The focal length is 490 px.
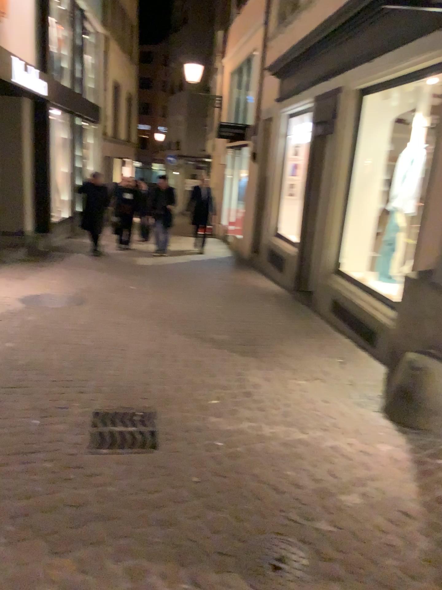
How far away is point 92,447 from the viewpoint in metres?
2.54

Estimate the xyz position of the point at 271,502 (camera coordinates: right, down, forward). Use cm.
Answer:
(22, 93, 213)

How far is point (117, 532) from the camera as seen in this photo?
192cm

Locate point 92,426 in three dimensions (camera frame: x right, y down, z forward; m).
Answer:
(-0.72, 0.78, 2.75)

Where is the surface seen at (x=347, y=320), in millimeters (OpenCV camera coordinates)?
(1198, 299, 4586)

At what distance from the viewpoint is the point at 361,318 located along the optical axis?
4.35m

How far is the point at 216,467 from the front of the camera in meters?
2.39

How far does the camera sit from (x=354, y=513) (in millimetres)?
2072

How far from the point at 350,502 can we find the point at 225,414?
3.29 ft

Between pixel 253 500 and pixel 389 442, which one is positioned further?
pixel 389 442

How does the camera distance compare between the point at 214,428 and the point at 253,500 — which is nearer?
the point at 253,500

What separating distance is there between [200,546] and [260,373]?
1869 mm

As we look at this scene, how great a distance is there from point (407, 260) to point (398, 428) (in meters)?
1.31

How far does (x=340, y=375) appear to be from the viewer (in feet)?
11.9

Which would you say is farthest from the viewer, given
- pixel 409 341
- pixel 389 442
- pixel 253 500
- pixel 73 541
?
pixel 409 341

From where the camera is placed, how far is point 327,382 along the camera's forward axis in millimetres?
3488

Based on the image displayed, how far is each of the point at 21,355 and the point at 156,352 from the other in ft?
3.41

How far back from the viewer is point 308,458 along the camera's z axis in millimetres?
2492

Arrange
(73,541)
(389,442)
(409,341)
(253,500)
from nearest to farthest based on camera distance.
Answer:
1. (73,541)
2. (253,500)
3. (389,442)
4. (409,341)

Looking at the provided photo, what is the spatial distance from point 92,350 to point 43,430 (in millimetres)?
1326

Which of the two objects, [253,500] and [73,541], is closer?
[73,541]

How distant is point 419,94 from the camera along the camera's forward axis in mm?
3846

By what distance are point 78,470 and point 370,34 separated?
416 cm
